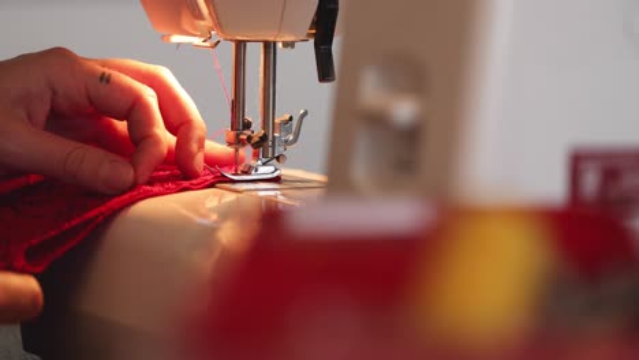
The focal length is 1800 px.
> What is the distance between the camera and point x=275, y=267? (Unit: inches) A rough figure will do. Say it as you would aloud.
Seventeen inches
> How far does the presser foot located at x=251, y=172 lie from the point of view of this shot? (Unit: inches) A rough figure will do. Say it as you would aloud.
Thirty inches
> Tell me the distance between the camera and point x=638, y=8. (Unit: inches) A rough figure will do. Say it as you would aloud.
Eighteen inches
> What's the camera depth reading for point x=398, y=246? (Unit: inches) A rough figure will do. Say it as you would aloud.
Seventeen inches
> What depth would a depth sensor at the camera report for point x=560, y=62? (Unit: inches) A rough figure will do. Say it as you would aloud.
Eighteen inches
> Point x=560, y=62 to the presser foot located at x=251, y=172, how far? (Unit: inches) A rough figure will do. Say it as you would aloud.
Twelve inches
